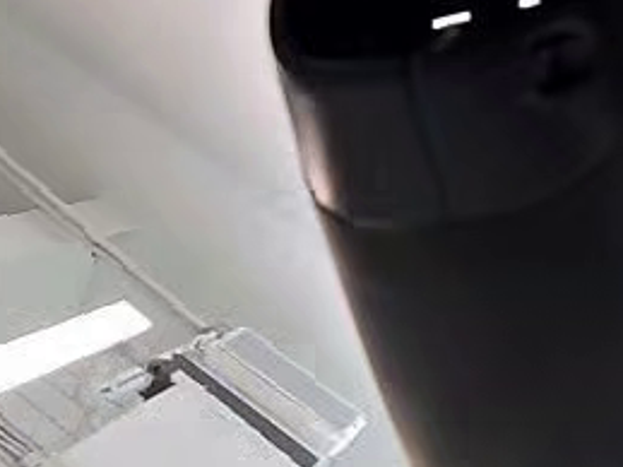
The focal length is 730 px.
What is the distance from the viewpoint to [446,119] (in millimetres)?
47

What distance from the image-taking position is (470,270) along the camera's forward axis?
2.05 inches

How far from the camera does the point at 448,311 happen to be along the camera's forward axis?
5.4 centimetres

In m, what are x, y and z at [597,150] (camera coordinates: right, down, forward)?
(0.019, -0.006, 0.046)

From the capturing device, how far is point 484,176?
0.05 meters

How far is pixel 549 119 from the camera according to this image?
1.80 inches

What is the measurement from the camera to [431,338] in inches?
2.21

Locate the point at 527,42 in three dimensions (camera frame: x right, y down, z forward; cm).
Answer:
(1.4, -1.2, 4.4)

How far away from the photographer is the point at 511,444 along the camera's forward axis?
0.192 feet

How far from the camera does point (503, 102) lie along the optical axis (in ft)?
0.15

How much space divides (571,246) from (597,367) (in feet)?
0.04

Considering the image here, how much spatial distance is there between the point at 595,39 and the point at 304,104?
0.066 feet

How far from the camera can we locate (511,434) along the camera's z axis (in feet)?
0.19

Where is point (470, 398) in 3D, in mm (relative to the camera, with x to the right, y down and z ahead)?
(13, 13, 58)
